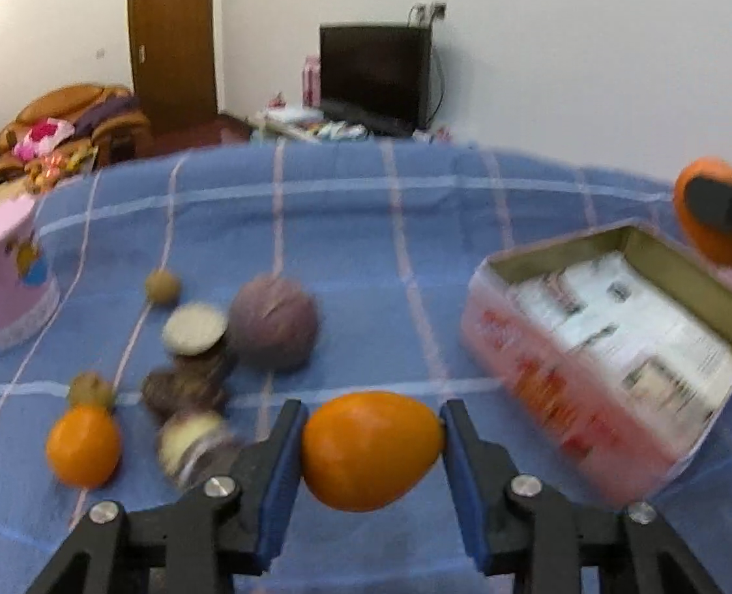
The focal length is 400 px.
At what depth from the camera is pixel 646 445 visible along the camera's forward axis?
12.3 cm

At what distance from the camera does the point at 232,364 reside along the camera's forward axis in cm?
20.0

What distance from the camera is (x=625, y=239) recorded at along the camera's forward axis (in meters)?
0.296

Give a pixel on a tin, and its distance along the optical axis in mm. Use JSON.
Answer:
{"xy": [613, 361], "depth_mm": 214}

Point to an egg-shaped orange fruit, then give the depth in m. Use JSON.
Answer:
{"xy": [372, 450], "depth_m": 0.092}

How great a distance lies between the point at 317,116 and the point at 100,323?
76.43 inches

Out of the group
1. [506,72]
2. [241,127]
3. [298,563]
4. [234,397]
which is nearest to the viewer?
[298,563]

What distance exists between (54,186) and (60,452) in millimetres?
1847

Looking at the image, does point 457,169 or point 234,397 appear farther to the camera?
point 457,169

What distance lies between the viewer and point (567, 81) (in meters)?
1.024

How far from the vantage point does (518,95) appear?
47.33 inches

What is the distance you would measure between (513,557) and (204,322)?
177 mm

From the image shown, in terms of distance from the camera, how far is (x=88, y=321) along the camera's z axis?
9.00 inches

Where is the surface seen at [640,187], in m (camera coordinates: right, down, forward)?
(0.282, -0.116, 0.331)

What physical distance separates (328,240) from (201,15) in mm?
4308

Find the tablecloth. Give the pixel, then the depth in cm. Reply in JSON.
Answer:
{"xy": [385, 230], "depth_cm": 29.8}

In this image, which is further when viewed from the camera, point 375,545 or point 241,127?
point 241,127

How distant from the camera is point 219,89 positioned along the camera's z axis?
12.076ft

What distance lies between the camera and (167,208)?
292 millimetres

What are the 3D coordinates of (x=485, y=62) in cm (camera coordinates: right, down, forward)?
(43.6, -87.4, 125.2)
